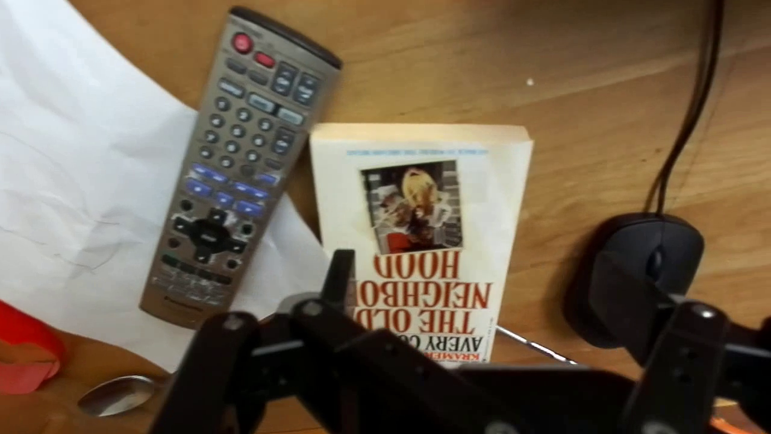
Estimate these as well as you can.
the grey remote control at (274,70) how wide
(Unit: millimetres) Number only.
49
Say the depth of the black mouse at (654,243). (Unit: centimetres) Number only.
24.0
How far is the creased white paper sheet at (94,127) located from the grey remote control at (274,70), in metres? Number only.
0.102
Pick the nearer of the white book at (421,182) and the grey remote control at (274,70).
grey remote control
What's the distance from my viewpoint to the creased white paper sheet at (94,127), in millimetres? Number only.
219
